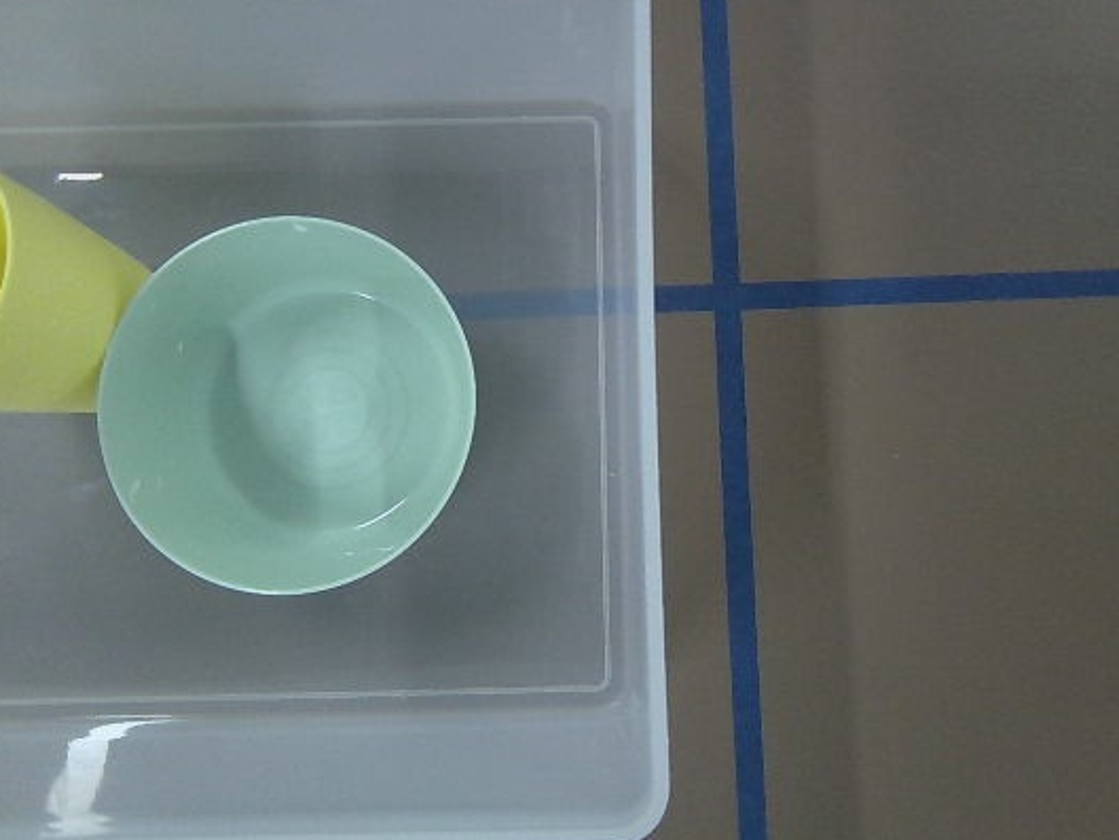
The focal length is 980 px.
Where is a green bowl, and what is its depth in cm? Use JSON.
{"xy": [286, 407], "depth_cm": 35.7}
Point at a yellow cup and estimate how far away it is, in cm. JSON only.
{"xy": [15, 301], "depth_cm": 26.4}
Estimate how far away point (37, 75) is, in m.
0.346
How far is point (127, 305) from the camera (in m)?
0.312
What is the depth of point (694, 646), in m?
0.351
